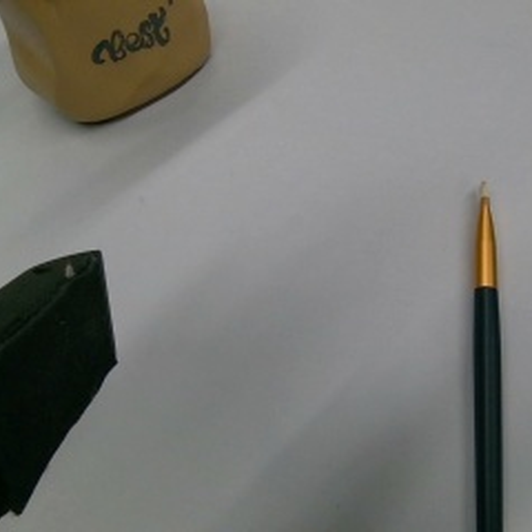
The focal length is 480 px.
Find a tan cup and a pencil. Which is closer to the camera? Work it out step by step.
Tan cup: at (105, 52), depth ≈ 18.2 cm
Pencil: at (486, 342), depth ≈ 14.7 cm
Depths: 14.7 < 18.2
Closer: pencil
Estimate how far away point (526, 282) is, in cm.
15.9
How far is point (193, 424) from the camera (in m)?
0.142
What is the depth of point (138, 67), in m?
0.193
